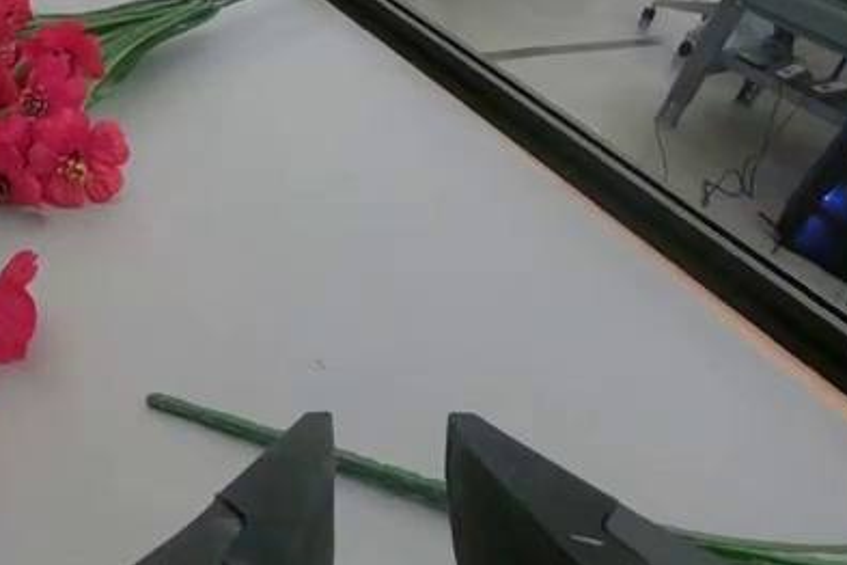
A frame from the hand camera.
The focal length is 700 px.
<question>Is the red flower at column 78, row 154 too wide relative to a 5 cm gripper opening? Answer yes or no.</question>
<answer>no</answer>
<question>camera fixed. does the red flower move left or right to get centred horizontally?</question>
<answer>right</answer>
